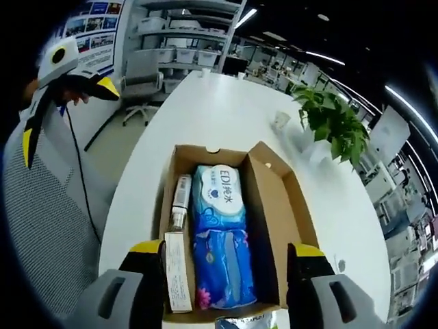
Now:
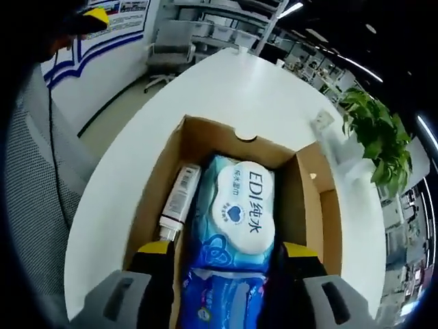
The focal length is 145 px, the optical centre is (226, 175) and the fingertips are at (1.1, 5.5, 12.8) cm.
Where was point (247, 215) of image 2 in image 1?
[222, 193]
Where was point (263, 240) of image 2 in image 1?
[236, 205]
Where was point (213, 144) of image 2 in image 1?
[195, 159]
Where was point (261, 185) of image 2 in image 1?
[228, 176]
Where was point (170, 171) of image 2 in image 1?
[173, 179]
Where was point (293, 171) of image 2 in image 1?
[248, 164]
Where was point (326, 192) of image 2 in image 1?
[286, 175]
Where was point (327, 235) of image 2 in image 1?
[294, 206]
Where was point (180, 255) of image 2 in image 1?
[188, 230]
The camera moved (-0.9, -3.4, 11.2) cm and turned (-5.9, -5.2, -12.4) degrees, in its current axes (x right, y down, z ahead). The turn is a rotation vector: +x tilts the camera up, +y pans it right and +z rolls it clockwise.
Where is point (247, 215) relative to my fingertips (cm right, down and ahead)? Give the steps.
Same point in image 1: (222, 193)
Lens distortion: small
Without the rotation = (222, 193) rotated by (5.9, 5.2, 12.4) degrees = (233, 178)
Parallax in y = 178 − 215 = -37 px
Pixels from centre = 178 − 175 = 3 px
Depth = (focal length × move down − pixels from centre × move ahead) / parallax = (145 × (-3.4) − 3 × 11.2) / (-37) = (-493 − 33.6) / (-37) = -526.6 / (-37) = 14.2 cm
Right of the camera ≈ 2.2 cm
Down from the camera ≈ 4.0 cm
From the fingertips = (right, down, depth) − fingertips = (2.2, 4.0, 14.2) − (1.1, 5.5, 12.8) = (1.1, -1.5, 1.4) cm
Between the fingers? maybe
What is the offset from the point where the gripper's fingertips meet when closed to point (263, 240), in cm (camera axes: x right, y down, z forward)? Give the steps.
Same point in image 1: (236, 205)
Lens distortion: too large to triangulate
Depth by eye ≈ 13.4 cm
Right of the camera ≈ 3.8 cm
Down from the camera ≈ 6.6 cm
From the fingertips = (right, down, depth) − fingertips = (3.8, 6.6, 13.4) − (1.1, 5.5, 12.8) = (2.7, 1.1, 0.6) cm
Between the fingers? maybe
